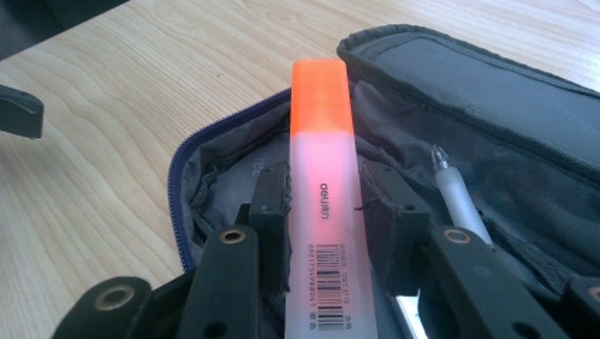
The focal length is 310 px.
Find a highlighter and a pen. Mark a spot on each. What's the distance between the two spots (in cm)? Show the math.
Highlighter: pixel (330, 308), depth ≈ 7.2 cm
Pen: pixel (466, 216), depth ≈ 13.6 cm
Offset across the image ≈ 6.8 cm
Depth offset = 13.6 - 7.2 = 6.4 cm
Distance = √(offset across the image² + depth offset²) = √(6.8² + 6.4²) = 9.3 cm
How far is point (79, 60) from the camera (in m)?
0.272
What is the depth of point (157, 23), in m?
0.295
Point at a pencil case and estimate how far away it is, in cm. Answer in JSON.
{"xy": [440, 93], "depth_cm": 15.8}
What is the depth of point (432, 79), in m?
0.171
